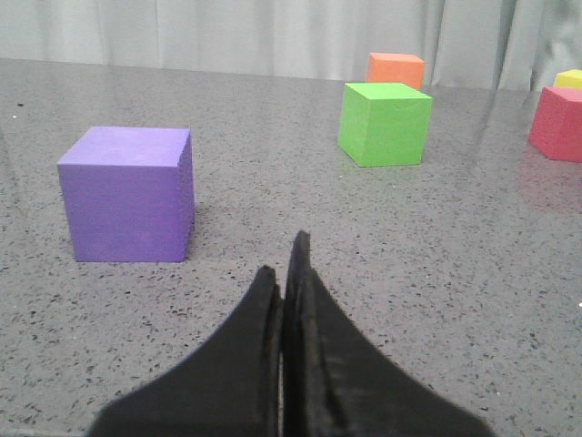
* **the spot at (205, 167) range from camera:** 15 inches
* **the spot at (39, 317) to the spot at (202, 44) dist:** 23 inches
* **the spot at (440, 308) camera depth:** 9 inches
* **the spot at (334, 88) to the spot at (368, 217) dist:** 16 inches
* **distance from camera to the spot at (334, 88):** 27 inches
